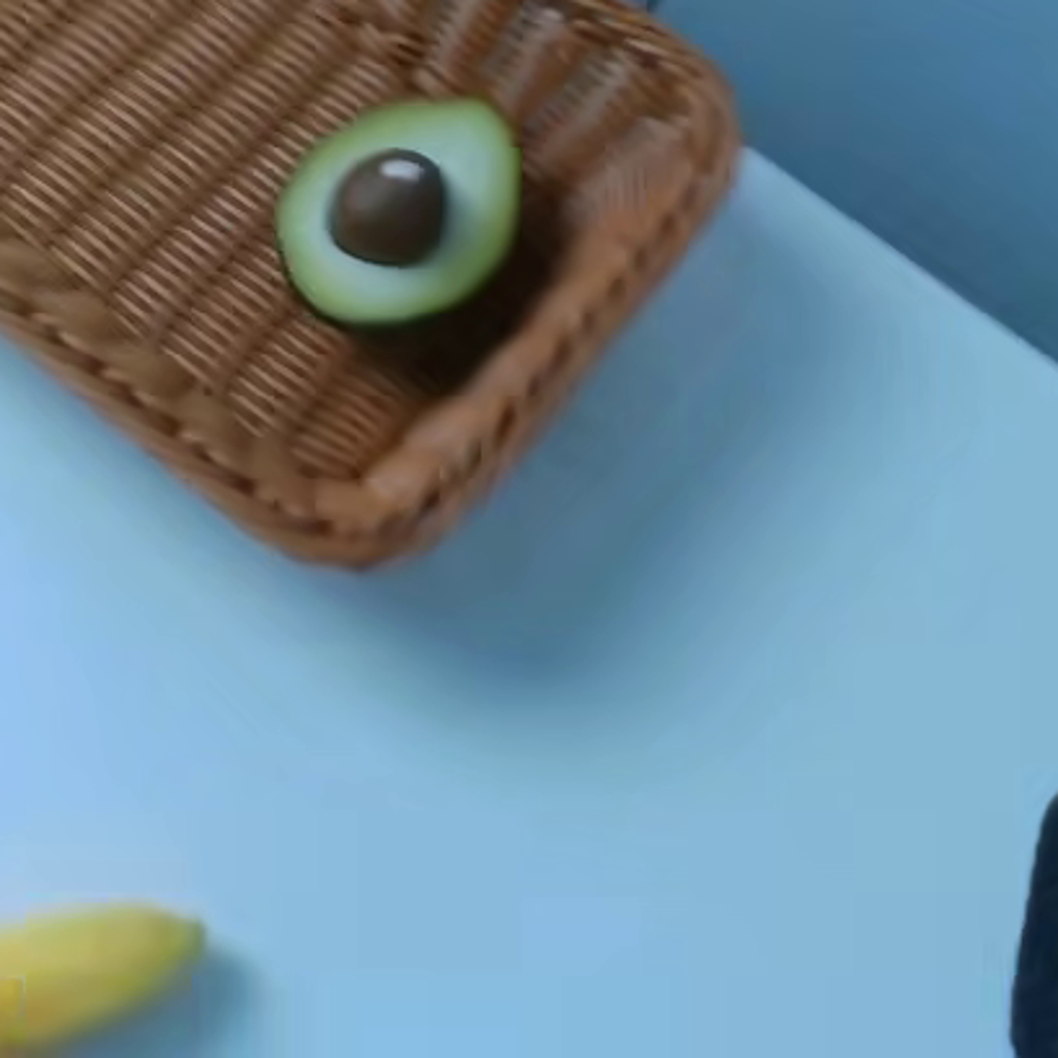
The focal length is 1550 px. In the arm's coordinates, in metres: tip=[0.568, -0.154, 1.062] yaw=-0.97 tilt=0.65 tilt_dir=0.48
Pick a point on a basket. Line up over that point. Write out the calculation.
Basket: at (55, 42)
Going straight down, the gripper lands at: (262, 849)
Offset right in the picture ~ -0.070 m
Offset up in the picture ~ 0.254 m
Picture right, in the arm's axes = (cos(yaw), sin(yaw)) = (cos(-0.97), sin(-0.97)) = (0.565, -0.825)
Picture up, in the arm's axes = (-sin(yaw), cos(yaw)) = (0.825, 0.565)
Move = offset right * picture right + offset up * picture up = -0.070 * (0.565, -0.825) + 0.254 * (0.825, 0.565) = (0.170, 0.201) m
Goal = tip + move = (0.568, -0.154) + (0.170, 0.201) = (0.738, 0.047) m
Distance to move = sqrt(0.170**2 + 0.201**2) = 0.263 m
Already lined up (within 0.02 m)? 0.263 >= 0.02, so no
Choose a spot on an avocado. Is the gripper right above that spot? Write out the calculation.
Avocado: at (399, 205)
Going straight down, the gripper lands at: (262, 849)
Offset right in the picture ~ 0.035 m
Offset up in the picture ~ 0.177 m
Picture right, in the arm's axes = (cos(yaw), sin(yaw)) = (cos(-0.97), sin(-0.97)) = (0.565, -0.825)
Picture up, in the arm's axes = (-sin(yaw), cos(yaw)) = (0.825, 0.565)
Move = offset right * picture right + offset up * picture up = 0.035 * (0.565, -0.825) + 0.177 * (0.825, 0.565) = (0.166, 0.071) m
Goal = tip + move = (0.568, -0.154) + (0.166, 0.071) = (0.734, -0.083) m
Distance to move = sqrt(0.166**2 + 0.071**2) = 0.181 m
Lined up (within 0.02 m)? 0.181 >= 0.02, so no
